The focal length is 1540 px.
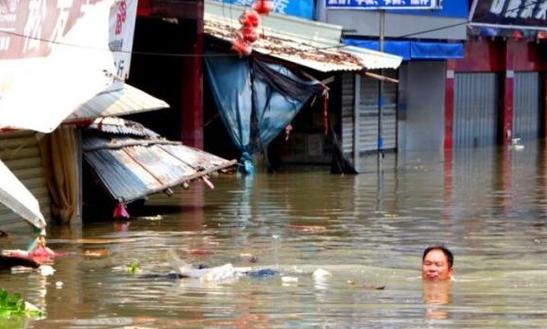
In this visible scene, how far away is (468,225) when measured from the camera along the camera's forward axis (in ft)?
64.5

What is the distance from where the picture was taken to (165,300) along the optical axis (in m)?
12.7

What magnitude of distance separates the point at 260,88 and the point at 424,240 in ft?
31.5

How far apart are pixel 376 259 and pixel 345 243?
149cm

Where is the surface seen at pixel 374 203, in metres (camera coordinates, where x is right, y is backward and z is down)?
(1.47, -22.51, 0.57)

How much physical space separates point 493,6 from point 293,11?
939 cm

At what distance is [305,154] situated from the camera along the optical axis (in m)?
30.6

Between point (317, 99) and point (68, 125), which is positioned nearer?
point (68, 125)

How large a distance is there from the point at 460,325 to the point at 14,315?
335 cm

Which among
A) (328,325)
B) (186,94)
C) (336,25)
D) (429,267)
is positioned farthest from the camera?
(336,25)

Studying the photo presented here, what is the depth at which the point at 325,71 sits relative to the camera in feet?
87.0

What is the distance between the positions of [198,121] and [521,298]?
1408 cm

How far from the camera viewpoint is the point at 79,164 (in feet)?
62.0

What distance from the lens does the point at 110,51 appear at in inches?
648

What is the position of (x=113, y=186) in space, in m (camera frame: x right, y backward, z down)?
(-2.00, -19.38, 0.27)

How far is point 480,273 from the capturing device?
49.0 feet

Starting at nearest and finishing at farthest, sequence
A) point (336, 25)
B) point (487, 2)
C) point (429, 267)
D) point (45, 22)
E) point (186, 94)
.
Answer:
point (429, 267)
point (45, 22)
point (186, 94)
point (336, 25)
point (487, 2)

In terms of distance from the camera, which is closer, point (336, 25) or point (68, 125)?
point (68, 125)

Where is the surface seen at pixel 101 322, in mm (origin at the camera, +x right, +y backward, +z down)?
(-1286, -11550, 1183)

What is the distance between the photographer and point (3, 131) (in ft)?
50.3

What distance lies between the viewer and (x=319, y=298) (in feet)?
42.7

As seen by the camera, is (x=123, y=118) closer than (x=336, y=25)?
Yes

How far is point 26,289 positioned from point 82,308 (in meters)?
1.25
